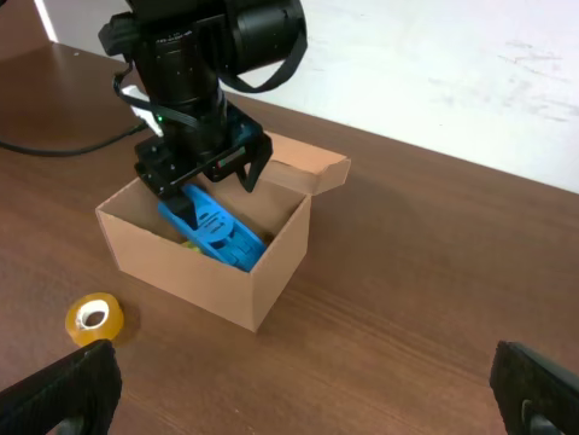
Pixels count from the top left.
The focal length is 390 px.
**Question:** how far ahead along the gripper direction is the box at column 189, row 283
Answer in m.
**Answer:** 0.282 m

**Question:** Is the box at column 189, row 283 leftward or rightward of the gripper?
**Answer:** left

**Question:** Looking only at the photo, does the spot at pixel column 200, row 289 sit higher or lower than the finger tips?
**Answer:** higher

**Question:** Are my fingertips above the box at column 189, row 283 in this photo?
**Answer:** no

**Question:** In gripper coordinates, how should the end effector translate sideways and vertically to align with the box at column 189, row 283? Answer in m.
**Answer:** 0.130 m left, then 0.170 m down

